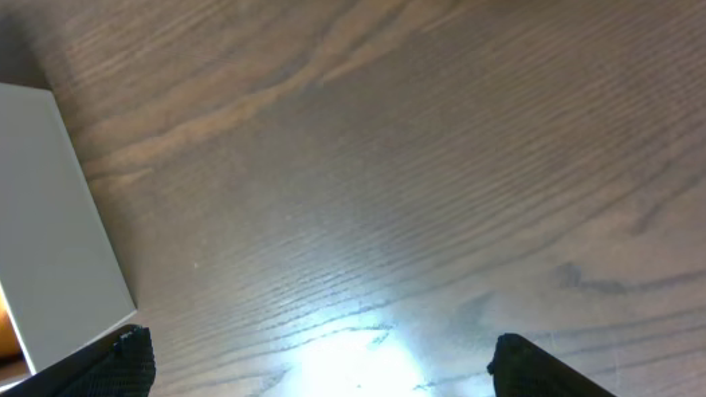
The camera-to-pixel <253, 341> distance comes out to 32.7 cm.
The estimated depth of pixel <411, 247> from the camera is 30.9 cm.
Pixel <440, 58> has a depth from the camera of 29.2 cm.
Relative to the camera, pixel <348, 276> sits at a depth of 31.5 cm.
